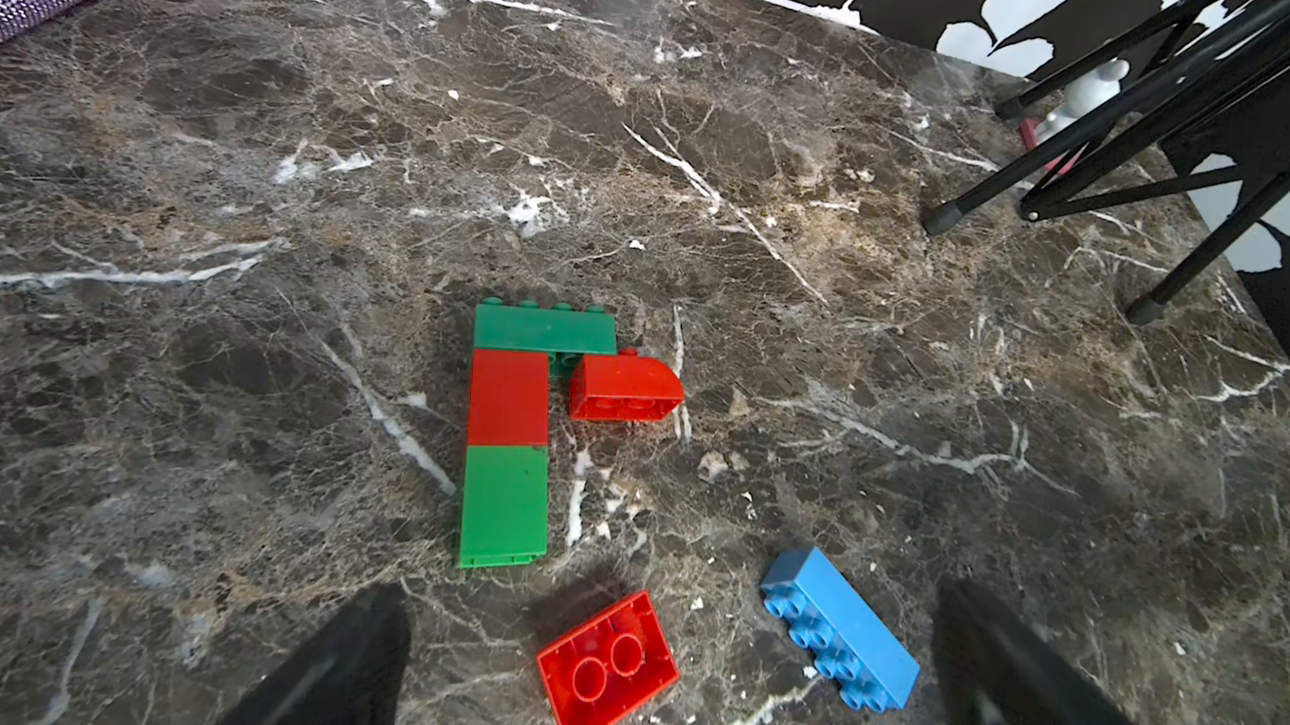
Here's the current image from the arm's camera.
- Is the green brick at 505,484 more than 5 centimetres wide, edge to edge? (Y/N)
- N
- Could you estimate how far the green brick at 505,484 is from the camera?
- 22.5 centimetres
